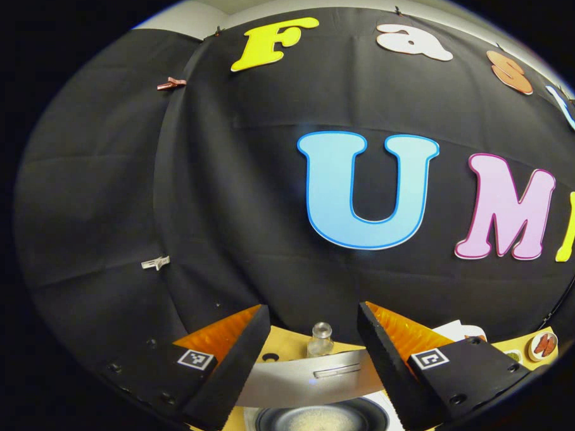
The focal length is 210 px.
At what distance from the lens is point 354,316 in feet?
1.53

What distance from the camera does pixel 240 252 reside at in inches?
21.97

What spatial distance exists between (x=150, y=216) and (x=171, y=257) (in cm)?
18.4

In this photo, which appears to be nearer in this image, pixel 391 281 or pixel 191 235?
pixel 391 281

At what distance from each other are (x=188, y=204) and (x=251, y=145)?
0.981 ft

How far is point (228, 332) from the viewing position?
103mm

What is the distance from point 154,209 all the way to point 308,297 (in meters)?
0.60

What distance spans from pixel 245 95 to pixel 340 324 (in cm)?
80.3

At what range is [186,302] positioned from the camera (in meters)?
0.66

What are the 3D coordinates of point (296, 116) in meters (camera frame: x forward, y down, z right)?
(0.448, -0.281, 0.015)

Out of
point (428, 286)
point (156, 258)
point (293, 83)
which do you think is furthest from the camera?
point (156, 258)

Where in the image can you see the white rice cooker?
(315, 395)

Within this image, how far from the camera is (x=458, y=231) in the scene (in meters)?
0.35

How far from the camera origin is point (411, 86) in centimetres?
32.7

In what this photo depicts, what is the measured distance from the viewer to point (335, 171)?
437mm

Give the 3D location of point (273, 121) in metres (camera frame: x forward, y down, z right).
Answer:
(0.471, -0.276, -0.043)

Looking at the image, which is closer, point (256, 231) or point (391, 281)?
point (391, 281)

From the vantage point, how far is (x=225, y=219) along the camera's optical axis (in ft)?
1.83
